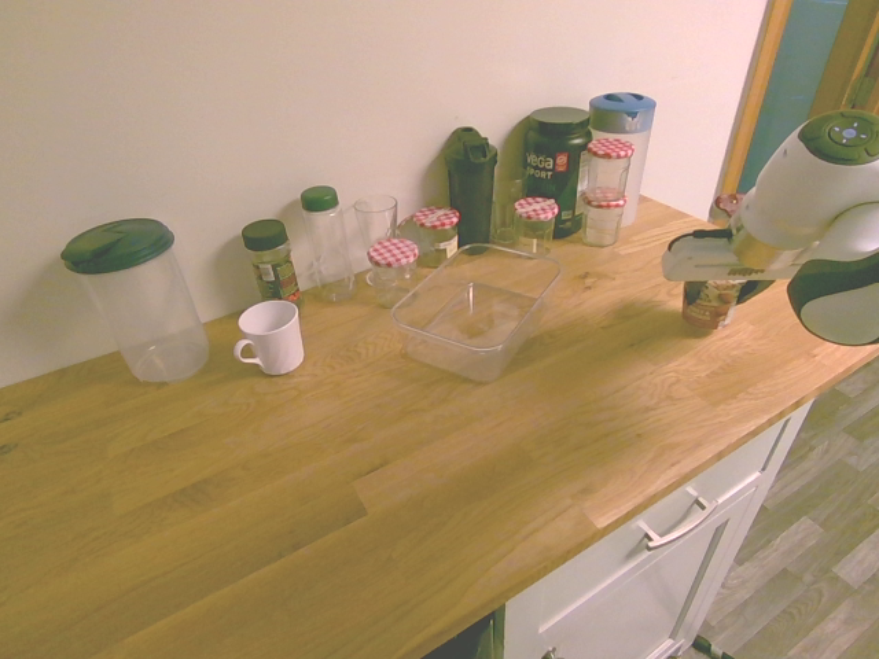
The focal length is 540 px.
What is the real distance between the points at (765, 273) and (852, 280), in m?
0.234
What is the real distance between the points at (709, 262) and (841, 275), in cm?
20.6
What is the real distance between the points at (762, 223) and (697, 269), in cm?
12.1
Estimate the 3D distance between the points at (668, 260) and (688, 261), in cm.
3.1
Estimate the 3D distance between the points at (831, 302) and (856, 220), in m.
0.089
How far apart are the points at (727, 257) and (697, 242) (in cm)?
4.1
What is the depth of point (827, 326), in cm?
50.2
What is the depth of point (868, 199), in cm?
50.2
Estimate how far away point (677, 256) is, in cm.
67.0
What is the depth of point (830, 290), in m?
0.482
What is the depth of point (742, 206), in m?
0.604
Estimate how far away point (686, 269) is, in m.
0.688
